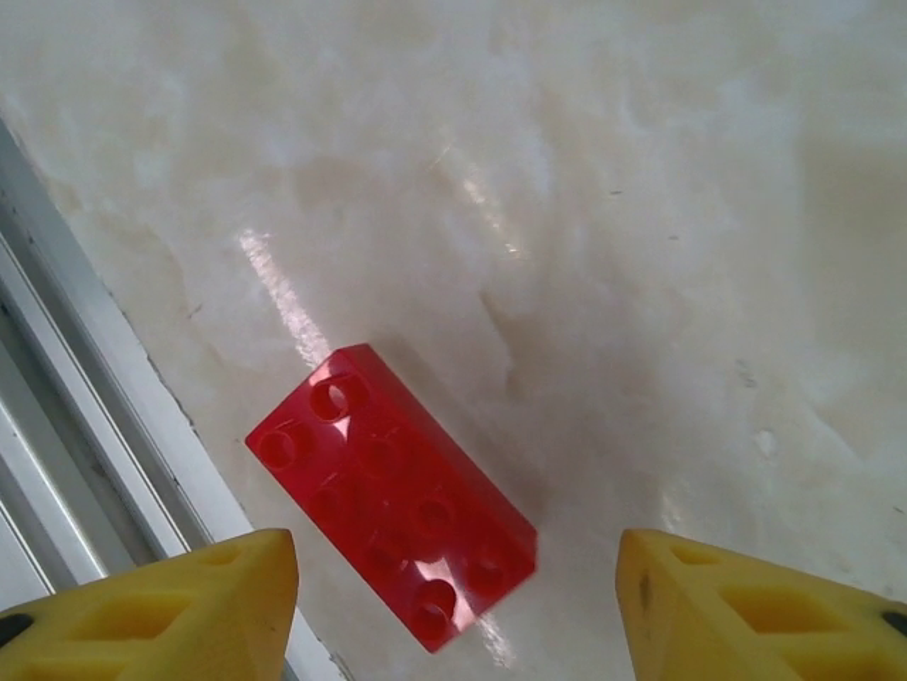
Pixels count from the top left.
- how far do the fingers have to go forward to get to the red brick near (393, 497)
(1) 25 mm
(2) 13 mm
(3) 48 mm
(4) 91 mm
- (1) 25 mm
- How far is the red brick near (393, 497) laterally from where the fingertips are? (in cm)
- left by 1.3 cm
